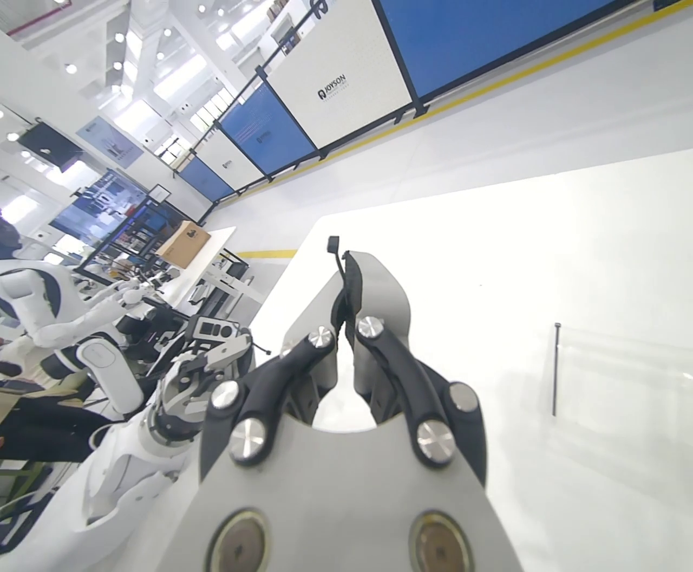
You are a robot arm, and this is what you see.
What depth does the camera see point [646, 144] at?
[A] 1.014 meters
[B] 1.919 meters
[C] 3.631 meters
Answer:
A
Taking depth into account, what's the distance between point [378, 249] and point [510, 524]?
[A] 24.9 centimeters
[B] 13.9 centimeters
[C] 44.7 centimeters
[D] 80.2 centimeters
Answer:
C
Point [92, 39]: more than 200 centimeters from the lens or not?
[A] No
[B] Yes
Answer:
B
